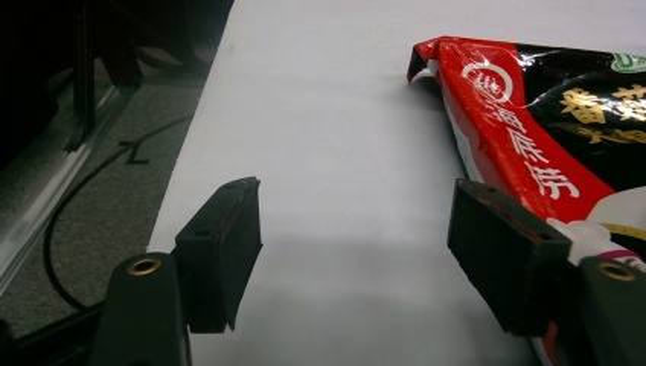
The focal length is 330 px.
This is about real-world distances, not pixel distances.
What's the straight distance from pixel (89, 166) over to pixel (434, 107)? Roughly is fine. Say it as you would aloud.
One hundred four centimetres

Please tell me whether pixel (447, 160) or pixel (463, 226) is farther from the camera.
Pixel (447, 160)

From where the camera stands, is pixel (352, 75) or pixel (89, 166) closer?
Pixel (352, 75)

Using depth, how far is pixel (453, 46) from pixel (463, 226)? Roughly is fine. Say it as you would aloud.
Twelve centimetres

Work out whether pixel (434, 107) or pixel (345, 343) is the more distant one.
Pixel (434, 107)

Checking: how far is pixel (447, 160) from pixel (352, 75)? Roughly is fine. Say it as you would aloud.
Nine centimetres

Depth to pixel (453, 46), please. Roughly is fine. Say it as you would aloud.
Seventeen centimetres

